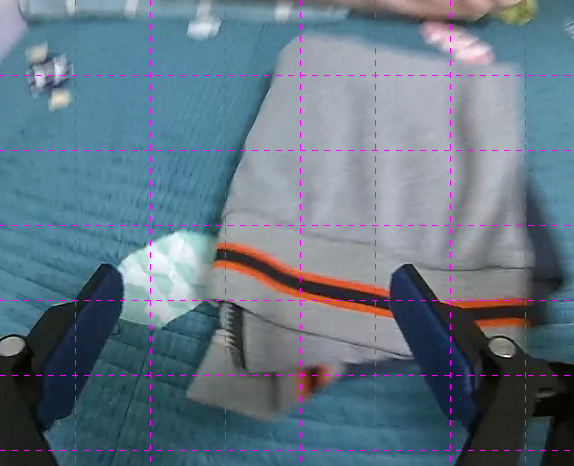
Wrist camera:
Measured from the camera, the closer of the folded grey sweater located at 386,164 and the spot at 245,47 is the folded grey sweater located at 386,164.
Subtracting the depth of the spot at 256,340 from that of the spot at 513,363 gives -13.8 cm.
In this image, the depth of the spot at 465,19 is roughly 41.2 cm.
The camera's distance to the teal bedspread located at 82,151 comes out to 32.8 cm.
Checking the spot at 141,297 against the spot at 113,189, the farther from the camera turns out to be the spot at 113,189.
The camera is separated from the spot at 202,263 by 27.2 cm.
